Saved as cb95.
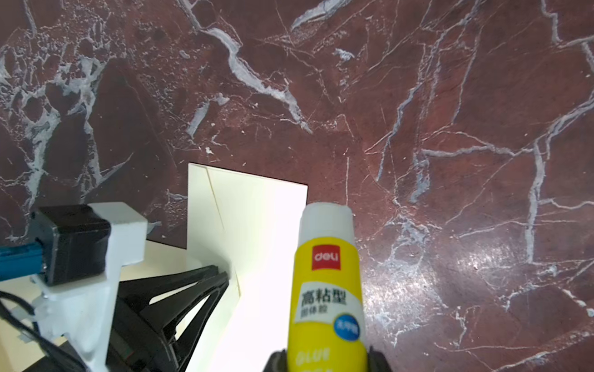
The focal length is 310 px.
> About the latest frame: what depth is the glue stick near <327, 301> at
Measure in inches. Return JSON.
{"answer_in": 3.6}
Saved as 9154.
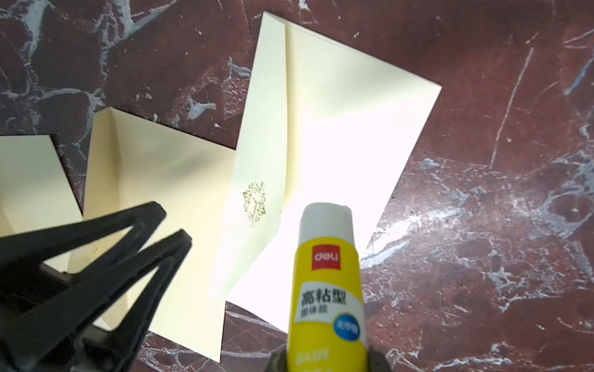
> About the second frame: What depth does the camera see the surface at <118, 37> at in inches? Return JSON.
{"answer_in": 9.0}
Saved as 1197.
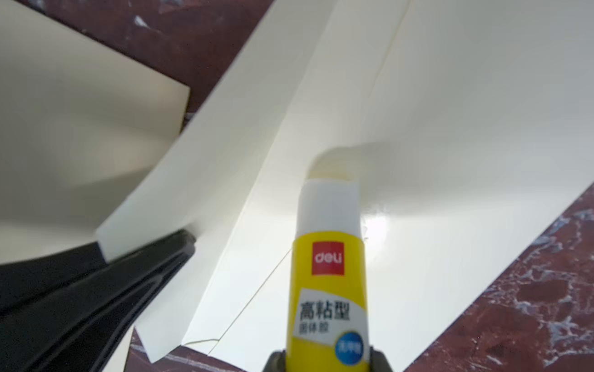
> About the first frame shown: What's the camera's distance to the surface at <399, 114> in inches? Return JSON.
{"answer_in": 8.8}
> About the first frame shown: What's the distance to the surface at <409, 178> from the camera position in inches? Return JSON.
{"answer_in": 9.0}
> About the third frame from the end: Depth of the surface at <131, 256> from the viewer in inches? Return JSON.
{"answer_in": 7.5}
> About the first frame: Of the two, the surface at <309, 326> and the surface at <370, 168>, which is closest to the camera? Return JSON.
{"answer": "surface at <309, 326>"}
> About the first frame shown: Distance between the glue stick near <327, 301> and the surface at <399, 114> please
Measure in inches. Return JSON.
{"answer_in": 6.7}
